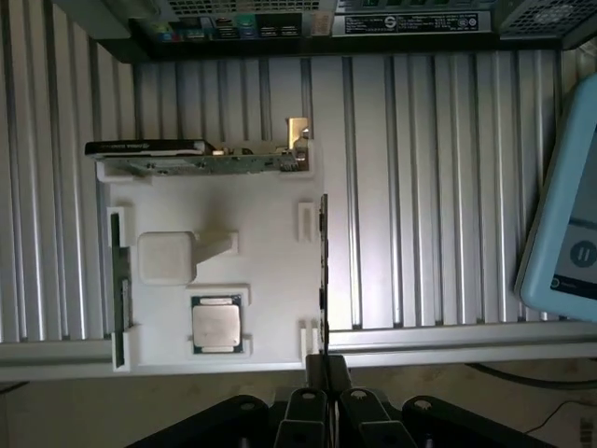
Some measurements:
Q1. From the camera's viewpoint, is the white square block located at <165, 256> closer in than the white holder tray located at <270, 270>? Return a boolean.
A1. True

Q2. is the processor chip located at <216, 325> closer than 7 inches to the camera
Return a boolean.
A2. False

Q3. Kindly provide the distance between the processor chip located at <216, 325> and the white holder tray located at <270, 270>. Report lengths in inches.
A3. Measured point to point, the processor chip located at <216, 325> and the white holder tray located at <270, 270> are 2.7 inches apart.

